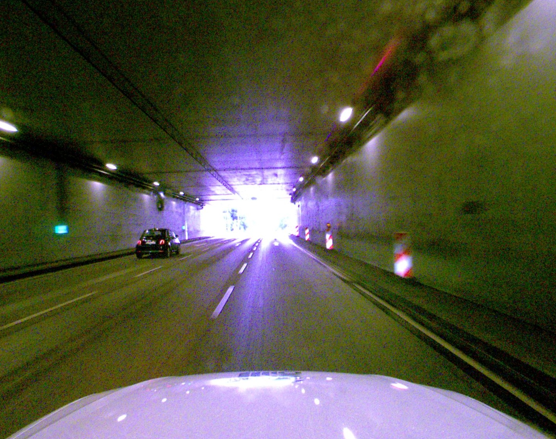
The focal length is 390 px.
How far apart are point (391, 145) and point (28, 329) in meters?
9.18

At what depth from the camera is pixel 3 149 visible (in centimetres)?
1320

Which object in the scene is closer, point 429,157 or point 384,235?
point 429,157

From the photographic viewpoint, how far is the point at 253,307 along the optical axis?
712 centimetres

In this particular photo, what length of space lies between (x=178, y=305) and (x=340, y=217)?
12.6m

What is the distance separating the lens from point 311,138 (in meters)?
17.3

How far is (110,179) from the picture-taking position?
73.4 feet

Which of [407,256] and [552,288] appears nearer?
[552,288]

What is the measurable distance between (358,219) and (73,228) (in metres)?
12.9

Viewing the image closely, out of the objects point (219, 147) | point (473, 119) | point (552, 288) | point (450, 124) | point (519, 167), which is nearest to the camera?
point (552, 288)

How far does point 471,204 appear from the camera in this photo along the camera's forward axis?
22.2 ft

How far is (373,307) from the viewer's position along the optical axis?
6882mm

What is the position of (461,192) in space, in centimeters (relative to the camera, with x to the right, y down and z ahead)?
(326, -47, 706)

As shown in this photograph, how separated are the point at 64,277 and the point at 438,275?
11172mm

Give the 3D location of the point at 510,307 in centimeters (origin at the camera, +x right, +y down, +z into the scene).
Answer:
(334, 125, 574)

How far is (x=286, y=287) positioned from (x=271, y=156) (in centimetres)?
1310

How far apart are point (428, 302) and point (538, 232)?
1.98m

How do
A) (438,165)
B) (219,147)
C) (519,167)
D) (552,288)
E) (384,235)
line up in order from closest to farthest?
(552,288)
(519,167)
(438,165)
(384,235)
(219,147)

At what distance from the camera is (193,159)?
68.5ft

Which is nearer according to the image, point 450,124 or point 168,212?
point 450,124

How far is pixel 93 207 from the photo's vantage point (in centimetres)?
1995

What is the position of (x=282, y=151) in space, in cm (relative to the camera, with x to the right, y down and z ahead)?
(20, -341, 1994)

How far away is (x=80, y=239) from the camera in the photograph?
60.2 feet
